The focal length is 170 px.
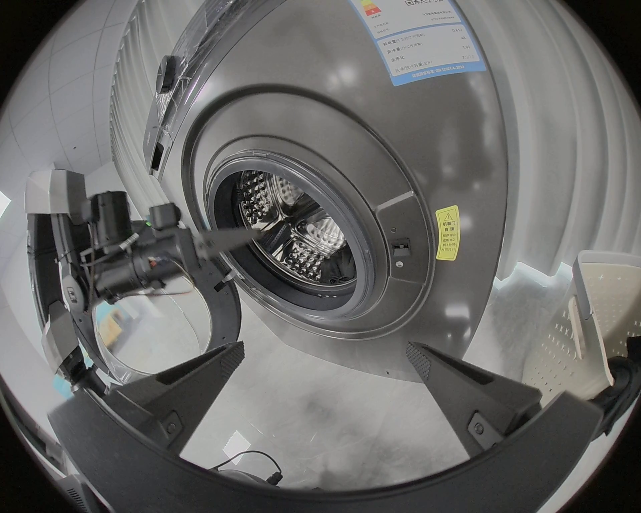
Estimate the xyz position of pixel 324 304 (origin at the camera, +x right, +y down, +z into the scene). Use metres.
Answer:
(0.007, 0.100, 0.353)

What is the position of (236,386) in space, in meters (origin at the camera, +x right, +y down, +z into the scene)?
(-0.361, 0.553, 0.582)

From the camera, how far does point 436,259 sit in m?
0.15

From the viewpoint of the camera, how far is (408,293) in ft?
0.65

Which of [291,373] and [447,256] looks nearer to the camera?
[447,256]

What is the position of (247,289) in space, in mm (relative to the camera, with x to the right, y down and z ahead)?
(-200, 89, 447)

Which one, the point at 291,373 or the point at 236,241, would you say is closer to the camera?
the point at 236,241

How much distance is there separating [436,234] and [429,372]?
113 millimetres

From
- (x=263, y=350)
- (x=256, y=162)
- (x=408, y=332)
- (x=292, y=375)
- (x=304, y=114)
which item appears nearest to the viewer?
(x=304, y=114)

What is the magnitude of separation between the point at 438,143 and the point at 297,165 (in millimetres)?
125

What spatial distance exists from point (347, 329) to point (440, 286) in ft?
0.70

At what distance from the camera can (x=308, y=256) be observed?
58.9 cm

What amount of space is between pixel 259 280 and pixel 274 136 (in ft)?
1.05

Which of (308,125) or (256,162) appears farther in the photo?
(256,162)

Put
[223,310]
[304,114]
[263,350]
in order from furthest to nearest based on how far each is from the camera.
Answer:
1. [263,350]
2. [223,310]
3. [304,114]

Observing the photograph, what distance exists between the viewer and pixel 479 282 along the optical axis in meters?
0.14

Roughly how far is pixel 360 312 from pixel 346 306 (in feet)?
0.09

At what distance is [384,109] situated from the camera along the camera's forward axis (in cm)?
9.4

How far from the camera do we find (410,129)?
9.6 cm

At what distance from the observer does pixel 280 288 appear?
0.41 metres

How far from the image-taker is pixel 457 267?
0.468 feet

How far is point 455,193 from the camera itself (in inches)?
4.24

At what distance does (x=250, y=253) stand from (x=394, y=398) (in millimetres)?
555
